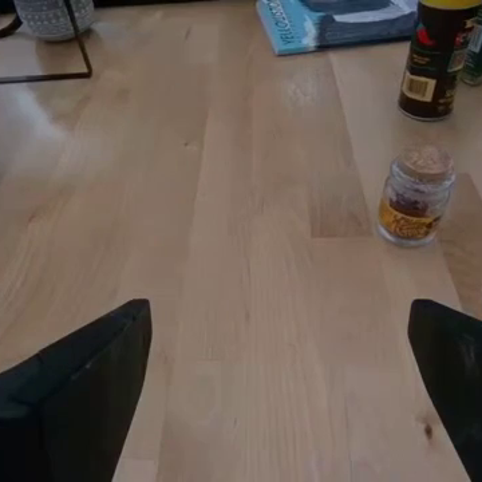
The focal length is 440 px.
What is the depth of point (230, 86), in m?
0.449
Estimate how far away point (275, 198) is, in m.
0.331
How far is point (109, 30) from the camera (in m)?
0.566
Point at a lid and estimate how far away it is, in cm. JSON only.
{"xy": [425, 162], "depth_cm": 26.1}
